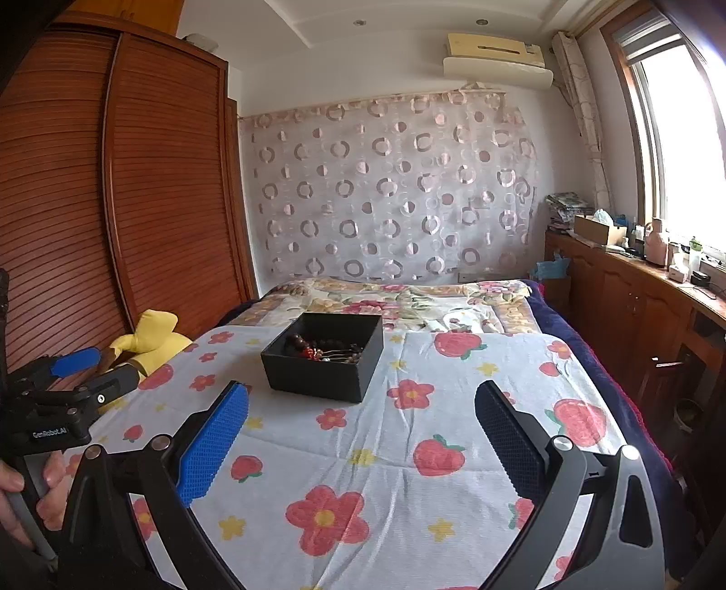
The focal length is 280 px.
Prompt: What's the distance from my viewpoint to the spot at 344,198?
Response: approx. 2.07 m

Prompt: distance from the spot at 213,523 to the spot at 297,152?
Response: approx. 2.35 m

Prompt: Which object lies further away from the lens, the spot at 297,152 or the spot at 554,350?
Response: the spot at 297,152

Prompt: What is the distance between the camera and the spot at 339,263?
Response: approx. 2.28 m

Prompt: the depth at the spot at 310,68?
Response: approx. 1.69 m

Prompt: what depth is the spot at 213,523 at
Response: approx. 0.16 m

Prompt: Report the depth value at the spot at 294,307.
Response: approx. 1.28 m

